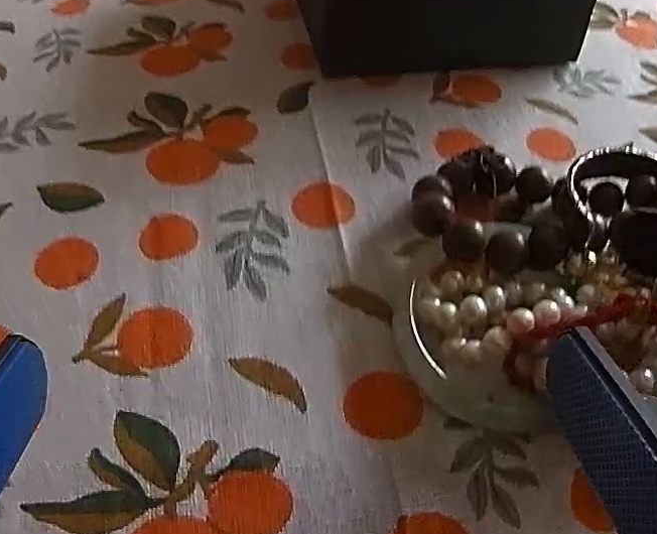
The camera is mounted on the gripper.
[request] depth check: point (396, 174) vs point (198, 532), which is farther
Return JSON.
[reply] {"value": "point (396, 174)"}
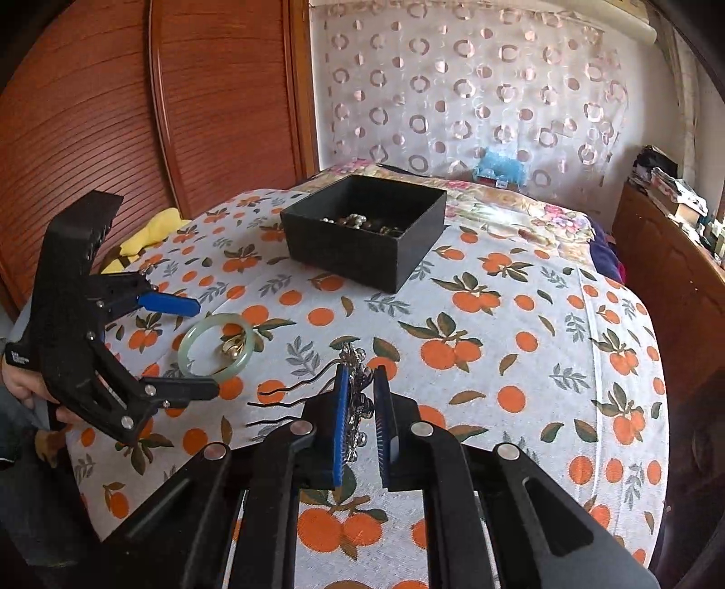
[request] depth check: point (393, 534) vs point (478, 203), which is farther
Return JSON.
[reply] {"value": "point (478, 203)"}
